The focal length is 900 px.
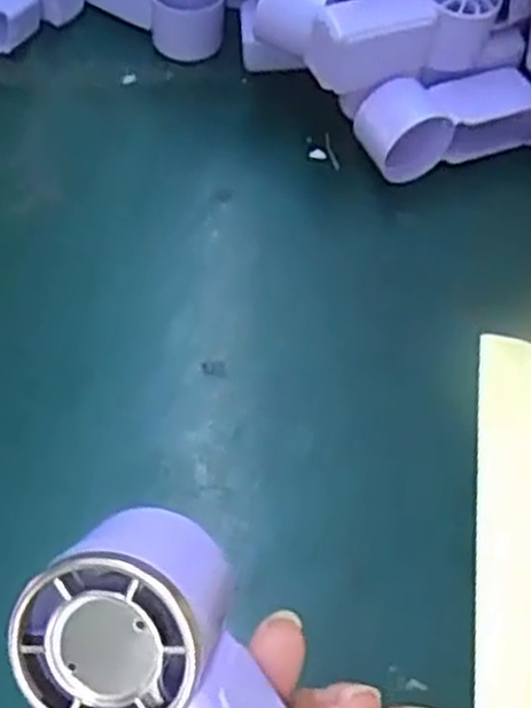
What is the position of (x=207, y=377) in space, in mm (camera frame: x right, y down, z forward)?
(-26, 10, 394)

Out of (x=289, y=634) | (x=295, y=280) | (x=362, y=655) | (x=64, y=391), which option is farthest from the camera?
(x=295, y=280)

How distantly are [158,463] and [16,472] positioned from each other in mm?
59

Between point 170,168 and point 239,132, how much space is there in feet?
0.139

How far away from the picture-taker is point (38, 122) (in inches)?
18.56

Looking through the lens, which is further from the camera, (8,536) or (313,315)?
(313,315)

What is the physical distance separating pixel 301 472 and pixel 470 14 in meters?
0.229

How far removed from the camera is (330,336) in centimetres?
41.3

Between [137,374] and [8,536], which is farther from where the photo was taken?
[137,374]

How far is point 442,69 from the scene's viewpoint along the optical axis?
0.457 metres

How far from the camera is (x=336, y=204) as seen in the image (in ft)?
1.475

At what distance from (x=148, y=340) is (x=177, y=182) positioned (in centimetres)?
9.5

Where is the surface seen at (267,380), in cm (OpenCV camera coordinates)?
(0.1, 1.2, 39.6)

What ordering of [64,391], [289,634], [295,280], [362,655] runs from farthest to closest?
[295,280] → [64,391] → [362,655] → [289,634]

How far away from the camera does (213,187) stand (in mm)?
453

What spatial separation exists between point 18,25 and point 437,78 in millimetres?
219

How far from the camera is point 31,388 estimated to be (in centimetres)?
38.5

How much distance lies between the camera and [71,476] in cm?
36.2

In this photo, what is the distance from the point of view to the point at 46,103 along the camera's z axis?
0.479 metres

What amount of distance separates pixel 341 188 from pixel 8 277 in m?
0.167

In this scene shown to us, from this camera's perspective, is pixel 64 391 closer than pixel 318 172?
Yes

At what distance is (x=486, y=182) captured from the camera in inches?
18.38

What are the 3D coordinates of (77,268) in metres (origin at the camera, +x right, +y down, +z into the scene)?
(-0.088, -0.040, 0.422)
